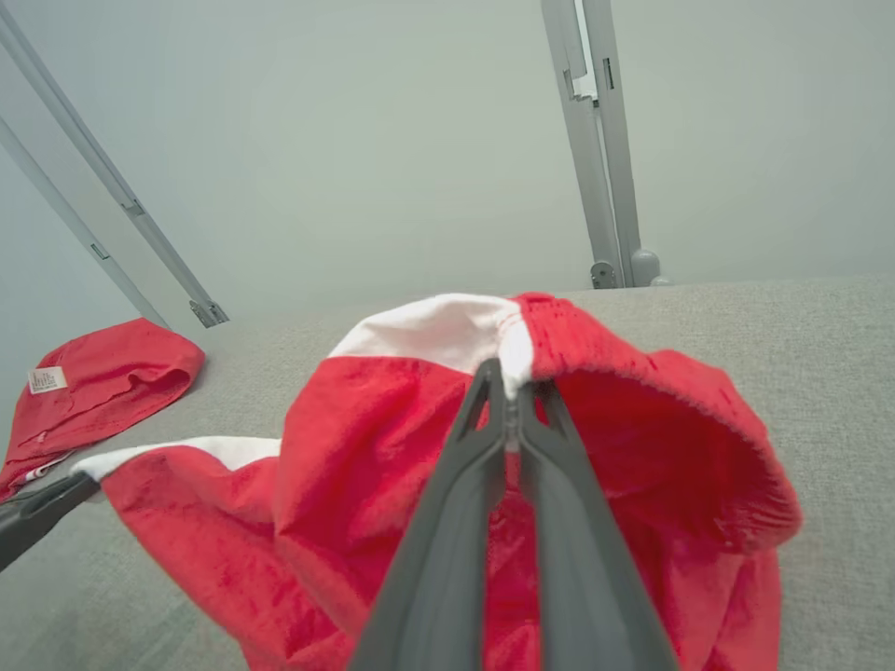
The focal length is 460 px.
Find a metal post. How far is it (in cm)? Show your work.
Position in the image: (590, 143)
Edges: (571, 147), (628, 136)
Size in the image = sqrt((628 - 571)^2 + (147 - 136)^2) = 58 px
Real size: about 7.3 cm
Distance = focal length * real size / size in the image = 460 * 7.3 / 58 = 57.9 cm
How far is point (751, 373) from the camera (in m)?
0.268
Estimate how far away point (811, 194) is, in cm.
55.2
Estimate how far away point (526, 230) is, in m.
0.711
